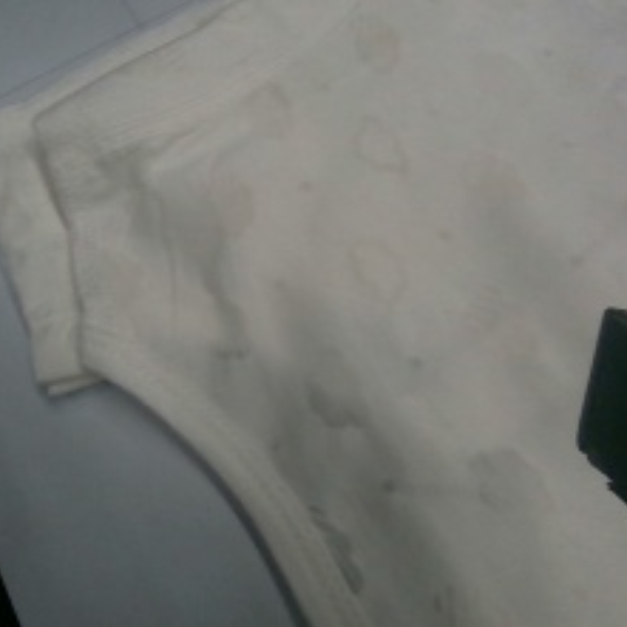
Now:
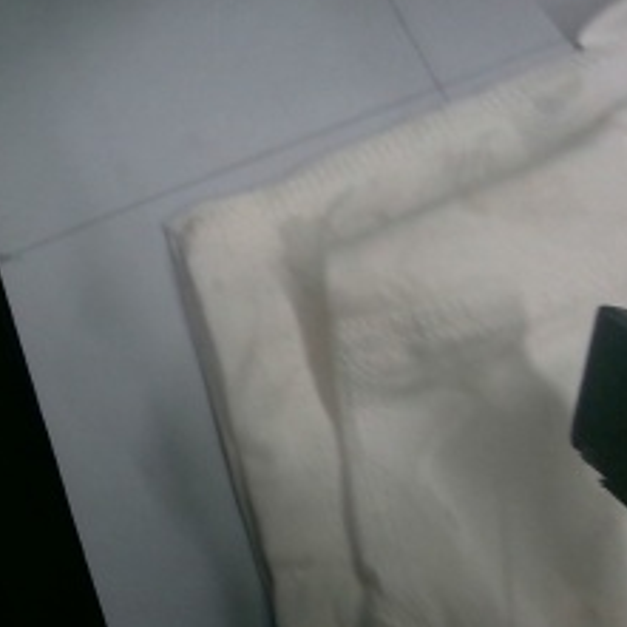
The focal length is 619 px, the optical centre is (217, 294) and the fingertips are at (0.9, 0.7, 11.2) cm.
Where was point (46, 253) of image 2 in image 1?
out of view
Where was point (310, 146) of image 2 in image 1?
[53, 71]
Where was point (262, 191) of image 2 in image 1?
[20, 103]
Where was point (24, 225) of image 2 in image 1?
out of view
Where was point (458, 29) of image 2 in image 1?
out of view
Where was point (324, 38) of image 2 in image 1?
[64, 6]
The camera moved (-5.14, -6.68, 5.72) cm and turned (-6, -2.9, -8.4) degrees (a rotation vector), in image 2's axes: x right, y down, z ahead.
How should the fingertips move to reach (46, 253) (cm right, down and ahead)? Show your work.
Same point in image 1: out of view, so can't triangulate
Estimated depth ≈ 13.7 cm
Right of the camera = (x − centre x) × depth ÷ focal length = (46 − 217) × 13.7 ÷ 619 = -3.8 cm
Down from the camera = (y − centre y) × depth ÷ focal length = (253 − 294) × 13.7 ÷ 619 = -0.9 cm
From the fingertips = (right, down, depth) − fingertips = (-3.8, -0.9, 13.7) − (0.9, 0.7, 11.2) = (-4.7, -1.6, 2.5) cm
Would the fingertips close on that exact spot? no
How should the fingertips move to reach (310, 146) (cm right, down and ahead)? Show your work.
Same point in image 1: (53, 71)
Lens distortion: small
Without the rotation = (53, 71) rotated by (6, 2.9, 8.4) degrees = (119, -23)
Shift in x = 119 − 310 = -191 px
Pixels from centre = 119 − 217 = -98 px
Depth = (focal length × move right − pixels from centre × move ahead) ÷ shift = (619 × (-5.14) − (-98) × 5.72) ÷ (-191) = (-3181.66 − (-560.56)) ÷ (-191) = -2621.1 ÷ (-191) = 13.7 cm
Right of the camera = (x − centre x) × depth ÷ focal length = (310 − 217) × 13.7 ÷ 619 = 2.1 cm
Down from the camera = (y − centre y) × depth ÷ focal length = (146 − 294) × 13.7 ÷ 619 = -3.3 cm
From the fingertips = (right, down, depth) − fingertips = (2.1, -3.3, 13.7) − (0.9, 0.7, 11.2) = (1.2, -4.0, 2.5) cm
Would the fingertips close on that exact spot? no
